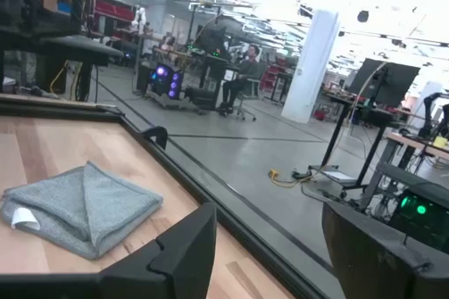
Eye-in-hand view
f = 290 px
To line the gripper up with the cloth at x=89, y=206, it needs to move 0.205 m to the left.
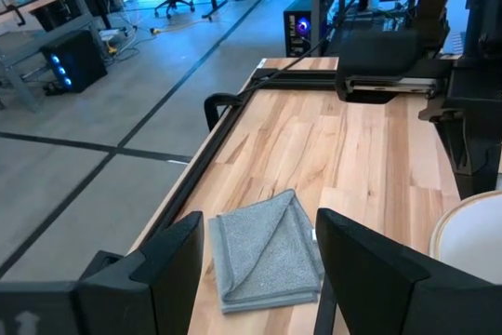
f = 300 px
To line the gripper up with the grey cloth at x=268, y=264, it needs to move 0.040 m to the right.
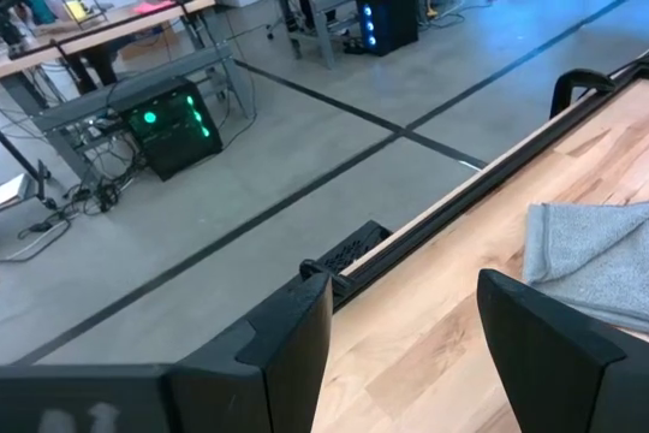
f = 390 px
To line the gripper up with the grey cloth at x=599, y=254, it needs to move 0.251 m to the right.
